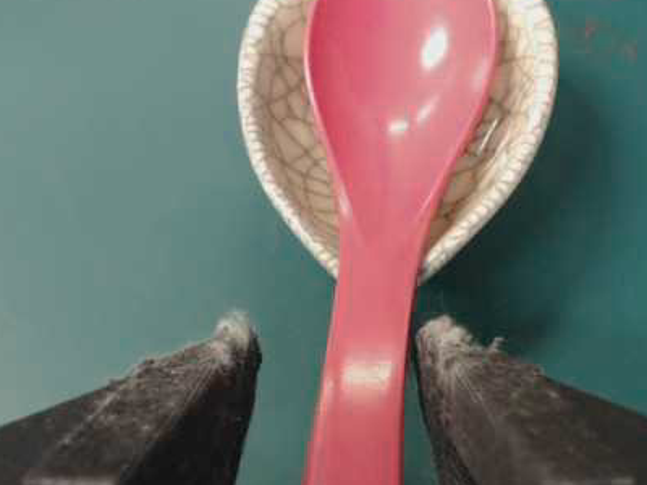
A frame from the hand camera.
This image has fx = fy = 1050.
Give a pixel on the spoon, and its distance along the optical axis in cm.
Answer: (x=377, y=220), 18.8 centimetres
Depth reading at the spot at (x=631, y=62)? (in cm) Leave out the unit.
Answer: 24.3
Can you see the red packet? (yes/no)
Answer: No.
